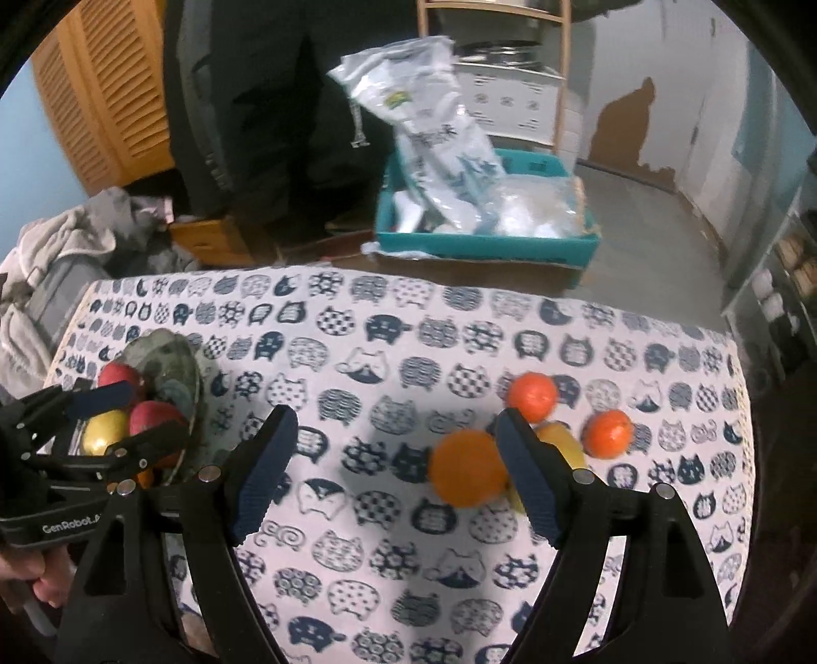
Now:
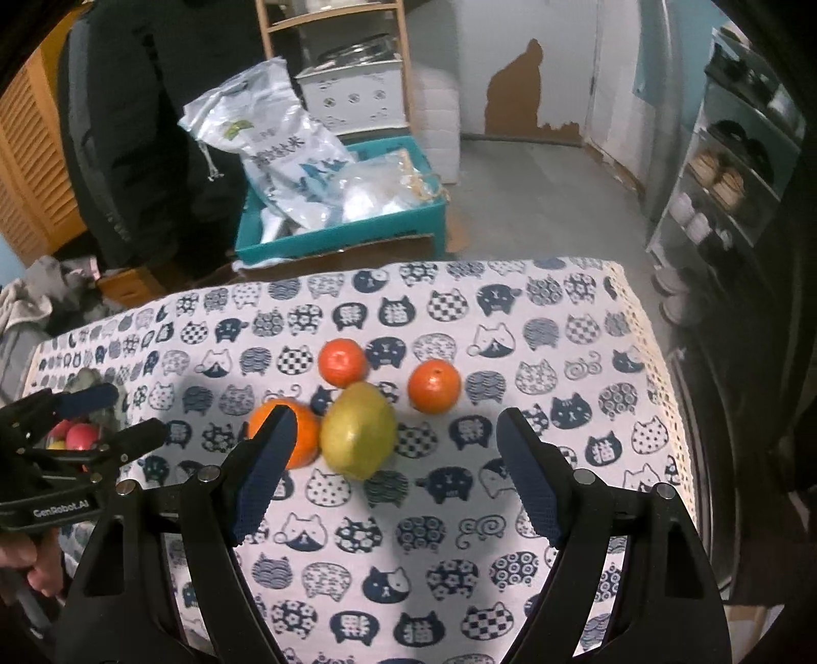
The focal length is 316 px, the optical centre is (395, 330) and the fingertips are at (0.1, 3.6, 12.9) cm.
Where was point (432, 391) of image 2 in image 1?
[615, 440]
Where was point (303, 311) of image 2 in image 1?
[482, 328]
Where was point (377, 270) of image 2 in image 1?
[562, 303]
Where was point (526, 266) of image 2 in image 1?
[678, 331]
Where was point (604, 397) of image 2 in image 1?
[714, 461]
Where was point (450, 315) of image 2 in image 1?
[621, 365]
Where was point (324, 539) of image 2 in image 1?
[481, 576]
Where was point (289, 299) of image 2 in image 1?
[467, 310]
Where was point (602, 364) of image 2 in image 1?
[716, 432]
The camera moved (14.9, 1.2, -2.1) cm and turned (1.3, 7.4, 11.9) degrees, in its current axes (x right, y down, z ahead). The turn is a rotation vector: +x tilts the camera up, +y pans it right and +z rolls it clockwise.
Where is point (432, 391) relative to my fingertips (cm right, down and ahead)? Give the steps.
In image 1: (615, 440)
Lens distortion: too large to triangulate
Estimated depth ≈ 25.7 cm
Right of the camera = (x − centre x) × depth / focal length = (432 − 395) × 25.7 / 316 = 3.0 cm
Down from the camera = (y − centre y) × depth / focal length = (391 − 330) × 25.7 / 316 = 5.0 cm
Offset = (right, down, depth) − fingertips = (3.0, 5.0, 25.7) − (0.1, 3.6, 12.9) = (2.9, 1.4, 12.8) cm
Is that point where the fingertips would close? no
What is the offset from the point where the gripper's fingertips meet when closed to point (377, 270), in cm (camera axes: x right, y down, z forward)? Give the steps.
In image 1: (562, 303)
Lens distortion: too large to triangulate
Estimated depth ≈ 34.4 cm
Right of the camera = (x − centre x) × depth / focal length = (377 − 395) × 34.4 / 316 = -2.0 cm
Down from the camera = (y − centre y) × depth / focal length = (270 − 330) × 34.4 / 316 = -6.5 cm
Offset = (right, down, depth) − fingertips = (-2.0, -6.5, 34.4) − (0.1, 3.6, 12.9) = (-2.1, -10.1, 21.5) cm
Is that point where the fingertips would close? no
